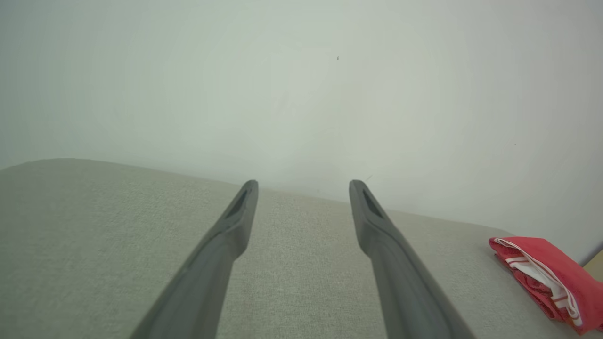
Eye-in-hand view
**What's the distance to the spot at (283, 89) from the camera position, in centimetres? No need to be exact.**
47 cm

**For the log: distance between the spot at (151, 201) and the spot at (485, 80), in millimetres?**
699 mm

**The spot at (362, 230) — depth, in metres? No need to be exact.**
0.08 m

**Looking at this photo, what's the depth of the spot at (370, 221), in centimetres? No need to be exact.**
8 cm

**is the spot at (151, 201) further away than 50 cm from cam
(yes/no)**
no

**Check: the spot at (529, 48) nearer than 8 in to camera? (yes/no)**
no

